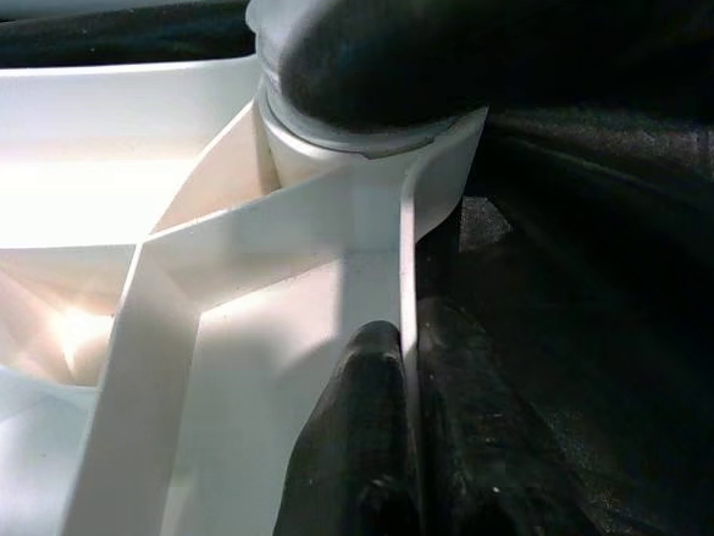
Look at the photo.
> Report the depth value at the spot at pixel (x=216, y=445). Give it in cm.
The camera is 12.1 cm from the spot at pixel (x=216, y=445).
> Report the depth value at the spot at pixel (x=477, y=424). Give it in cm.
The camera is 6.1 cm from the spot at pixel (x=477, y=424).
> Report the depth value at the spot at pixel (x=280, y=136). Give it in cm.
The camera is 12.0 cm from the spot at pixel (x=280, y=136).
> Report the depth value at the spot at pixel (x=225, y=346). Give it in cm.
The camera is 13.6 cm from the spot at pixel (x=225, y=346).
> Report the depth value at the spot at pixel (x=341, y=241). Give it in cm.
The camera is 13.8 cm from the spot at pixel (x=341, y=241).
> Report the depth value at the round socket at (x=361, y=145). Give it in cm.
The camera is 11.2 cm from the round socket at (x=361, y=145).
